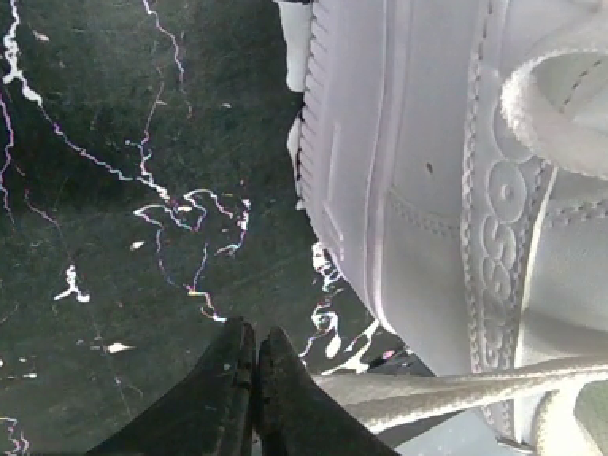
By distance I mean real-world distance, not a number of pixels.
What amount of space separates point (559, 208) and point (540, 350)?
3.0 centimetres

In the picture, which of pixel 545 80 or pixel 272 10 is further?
pixel 272 10

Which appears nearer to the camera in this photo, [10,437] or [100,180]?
[100,180]

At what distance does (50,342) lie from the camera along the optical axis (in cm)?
18.5

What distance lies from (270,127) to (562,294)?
0.082m

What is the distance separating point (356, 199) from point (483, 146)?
4.9cm

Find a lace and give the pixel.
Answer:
(496,377)

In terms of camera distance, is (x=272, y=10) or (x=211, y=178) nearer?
(x=272, y=10)

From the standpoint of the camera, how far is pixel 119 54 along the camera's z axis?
0.441ft

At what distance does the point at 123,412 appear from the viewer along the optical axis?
230 millimetres

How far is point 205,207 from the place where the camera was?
0.179 m

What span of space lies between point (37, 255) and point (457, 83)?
0.343 ft

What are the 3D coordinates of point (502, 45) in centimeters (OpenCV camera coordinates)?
(2.9, -2.7, 10.2)

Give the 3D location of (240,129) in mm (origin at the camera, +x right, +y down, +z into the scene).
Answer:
(-16, -24, 165)

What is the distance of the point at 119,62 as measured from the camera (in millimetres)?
136

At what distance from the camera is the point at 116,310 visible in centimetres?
19.0

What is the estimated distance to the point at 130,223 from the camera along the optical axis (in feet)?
0.554

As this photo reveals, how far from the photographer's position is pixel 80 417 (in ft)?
0.717
